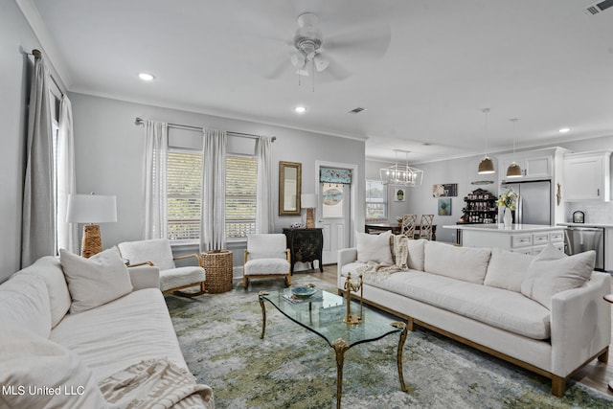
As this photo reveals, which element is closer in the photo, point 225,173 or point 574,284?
point 574,284

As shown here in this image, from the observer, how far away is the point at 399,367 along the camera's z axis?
2029 mm

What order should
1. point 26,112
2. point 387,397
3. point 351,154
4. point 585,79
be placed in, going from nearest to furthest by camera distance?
point 387,397 < point 26,112 < point 585,79 < point 351,154

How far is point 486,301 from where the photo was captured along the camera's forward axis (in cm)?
242

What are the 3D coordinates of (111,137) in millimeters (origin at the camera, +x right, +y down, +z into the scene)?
(-2599, -894, 4145)

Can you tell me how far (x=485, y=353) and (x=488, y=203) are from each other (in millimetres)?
6243

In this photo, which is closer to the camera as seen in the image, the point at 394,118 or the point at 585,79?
the point at 585,79

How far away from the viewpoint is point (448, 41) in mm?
2750

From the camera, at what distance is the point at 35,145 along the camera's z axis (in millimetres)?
2434

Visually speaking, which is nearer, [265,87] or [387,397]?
[387,397]

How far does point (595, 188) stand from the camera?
5934mm

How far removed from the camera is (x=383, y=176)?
9539 millimetres

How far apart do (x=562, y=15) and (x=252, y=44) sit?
249 centimetres

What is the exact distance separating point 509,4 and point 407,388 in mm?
2763

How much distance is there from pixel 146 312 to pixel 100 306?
43 cm

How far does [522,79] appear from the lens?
3.56 metres

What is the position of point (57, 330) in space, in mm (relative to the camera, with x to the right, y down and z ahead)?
(-1495, 760, 1869)

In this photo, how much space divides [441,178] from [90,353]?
363 inches

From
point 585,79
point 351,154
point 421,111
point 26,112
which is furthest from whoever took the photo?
point 351,154

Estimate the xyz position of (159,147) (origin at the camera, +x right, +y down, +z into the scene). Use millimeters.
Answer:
(-2075, -798, 4387)

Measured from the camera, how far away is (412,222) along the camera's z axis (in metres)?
7.59

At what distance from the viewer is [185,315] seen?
3.34 meters

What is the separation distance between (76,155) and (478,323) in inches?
189
